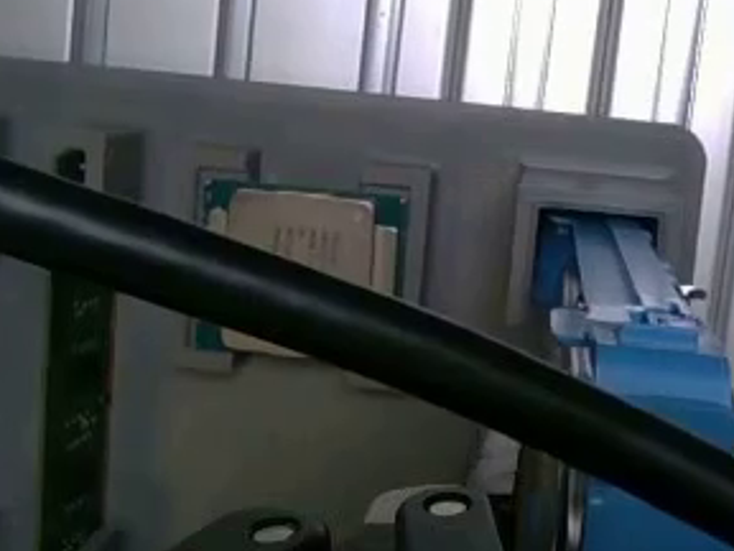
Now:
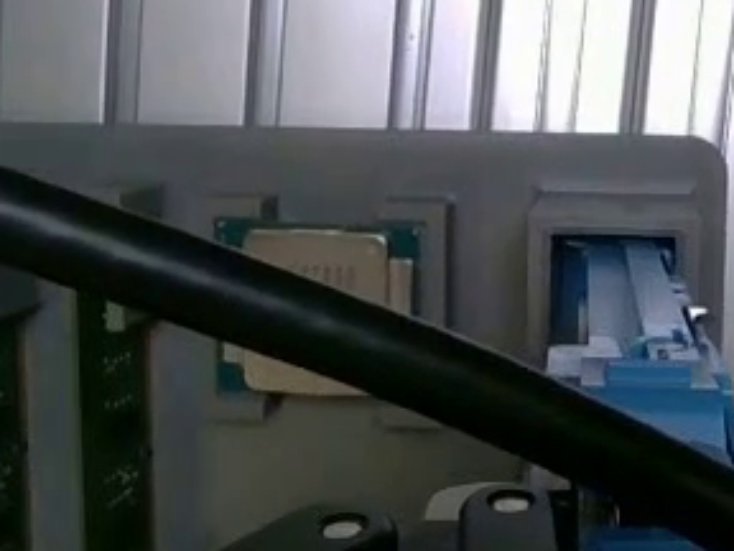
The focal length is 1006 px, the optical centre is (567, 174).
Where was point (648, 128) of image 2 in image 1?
[616, 110]
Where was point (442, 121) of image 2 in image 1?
[412, 97]
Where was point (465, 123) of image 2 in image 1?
[436, 97]
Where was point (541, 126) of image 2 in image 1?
[510, 103]
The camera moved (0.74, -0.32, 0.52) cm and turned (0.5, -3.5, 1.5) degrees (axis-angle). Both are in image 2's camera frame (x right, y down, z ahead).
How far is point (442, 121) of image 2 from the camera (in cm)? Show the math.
In image 1: (412, 97)
Lens distortion: small
With the camera's turn undone = (412, 97) rotated by (-0.5, 3.5, -1.5) degrees = (473, 110)
Shift in x = 473 - 442 = 31 px
Pixels from centre = 473 - 567 = -94 px
Depth = (focal length × move right - pixels from centre × move ahead) / shift = (1006 × 0.74 - (-94) × 0.52) / 31 = (744.44 - (-48.88)) / 31 = 793.32 / 31 = 25.6 cm
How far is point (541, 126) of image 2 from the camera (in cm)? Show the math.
In image 1: (510, 103)
Lens distortion: small
With the camera's turn undone = (510, 103) rotated by (-0.5, 3.5, -1.5) degrees = (570, 113)
Shift in x = 570 - 541 = 29 px
Pixels from centre = 570 - 567 = 3 px
Depth = (focal length × move right - pixels from centre × move ahead) / shift = (1006 × 0.74 - 3 × 0.52) / 29 = (744.44 - 1.56) / 29 = 742.88 / 29 = 25.6 cm
